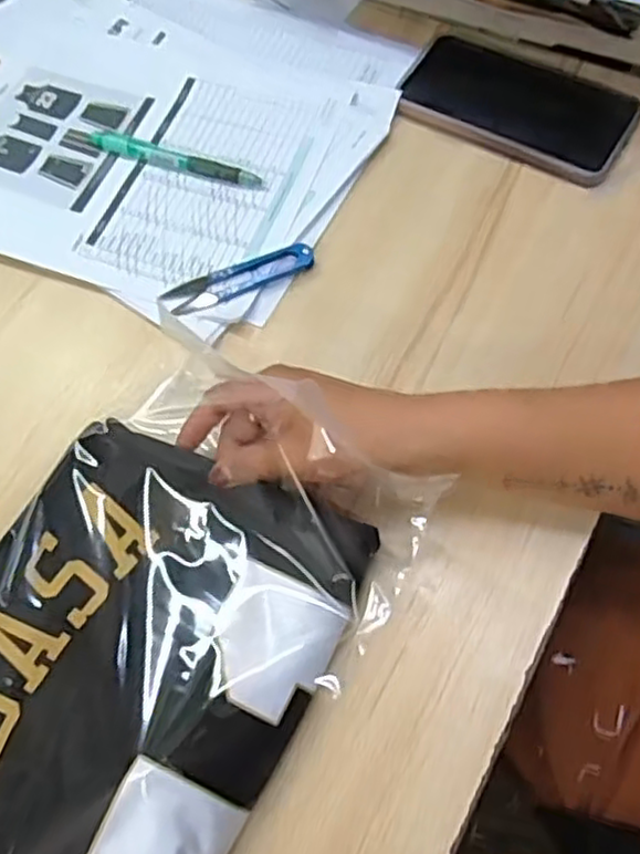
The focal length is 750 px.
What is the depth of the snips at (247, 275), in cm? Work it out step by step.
Edge pixels: (165, 308), (314, 252)
Real span ≈ 10.5 cm
Span in the image = √((314 − 165)² + (308 − 252)²) = 159 px
Depth = focal length × real span ÷ span in the image = 750 × 10.5 ÷ 159 = 49.5 cm
